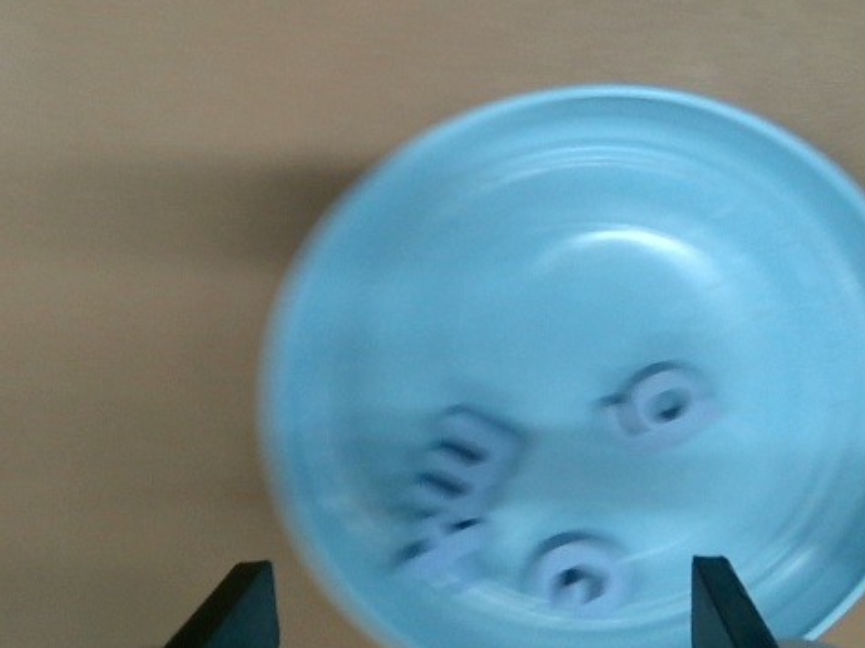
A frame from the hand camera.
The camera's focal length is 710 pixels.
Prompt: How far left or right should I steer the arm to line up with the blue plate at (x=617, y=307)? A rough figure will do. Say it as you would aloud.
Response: Right by four centimetres

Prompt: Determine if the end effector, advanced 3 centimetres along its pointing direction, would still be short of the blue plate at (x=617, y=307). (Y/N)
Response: Y

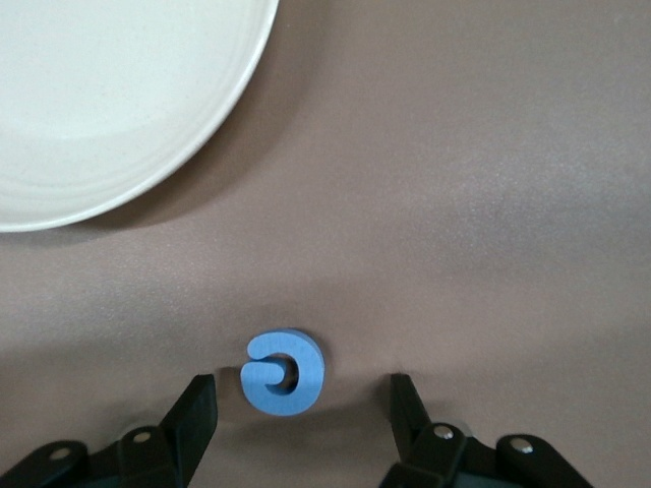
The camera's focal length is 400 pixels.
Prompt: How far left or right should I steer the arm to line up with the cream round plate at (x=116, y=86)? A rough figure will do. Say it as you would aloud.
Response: Left by eight centimetres

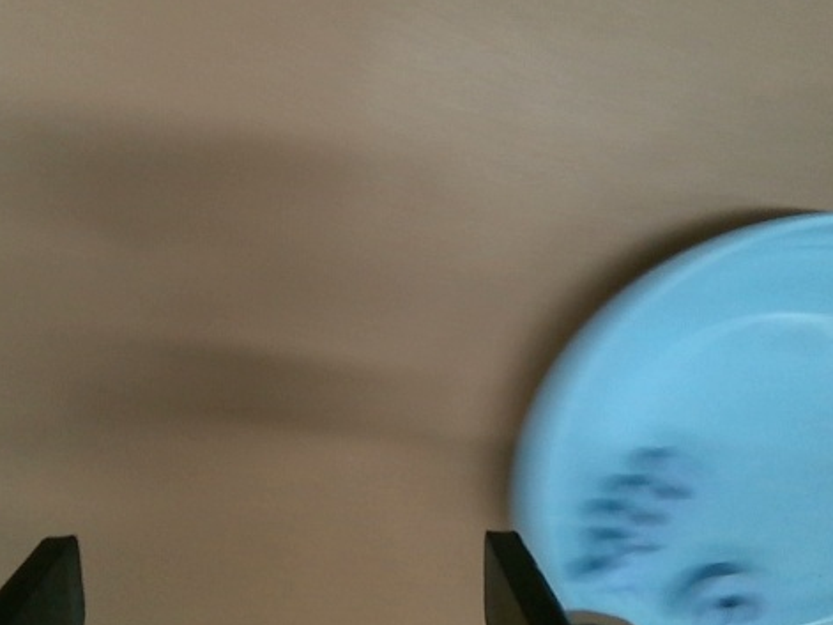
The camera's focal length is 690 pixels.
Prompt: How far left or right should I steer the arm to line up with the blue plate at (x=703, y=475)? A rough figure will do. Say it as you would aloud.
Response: Right by fifteen centimetres

